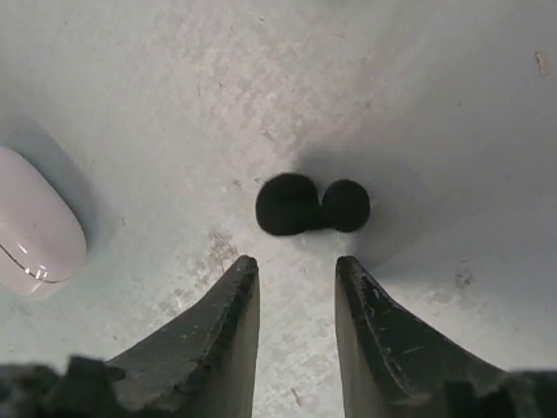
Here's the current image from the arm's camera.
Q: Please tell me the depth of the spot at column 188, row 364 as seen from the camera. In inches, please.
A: Close to 3.2 inches.
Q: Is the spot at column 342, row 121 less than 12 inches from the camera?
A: yes
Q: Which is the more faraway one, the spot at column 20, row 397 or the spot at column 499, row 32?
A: The spot at column 499, row 32 is further away.
